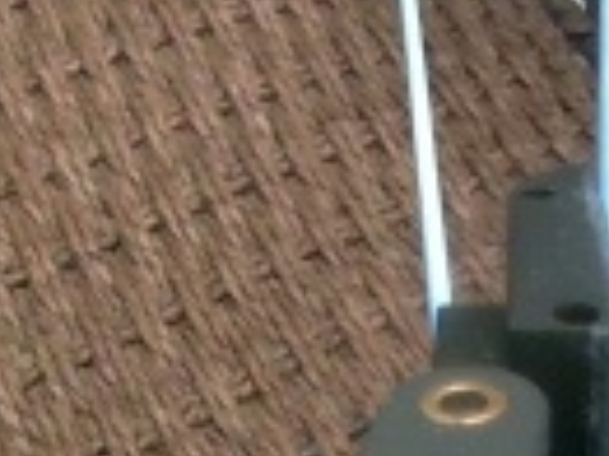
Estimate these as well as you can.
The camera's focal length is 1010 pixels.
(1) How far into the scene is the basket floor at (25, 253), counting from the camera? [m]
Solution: ~0.254 m.
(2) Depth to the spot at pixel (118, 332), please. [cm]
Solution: ~24.1 cm.
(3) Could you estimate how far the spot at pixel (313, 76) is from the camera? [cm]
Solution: ~28.8 cm.
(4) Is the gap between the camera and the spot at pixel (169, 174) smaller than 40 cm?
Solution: Yes.
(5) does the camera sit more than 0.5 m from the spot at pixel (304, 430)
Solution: No.
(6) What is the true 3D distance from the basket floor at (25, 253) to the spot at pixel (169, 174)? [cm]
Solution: ~3.9 cm.
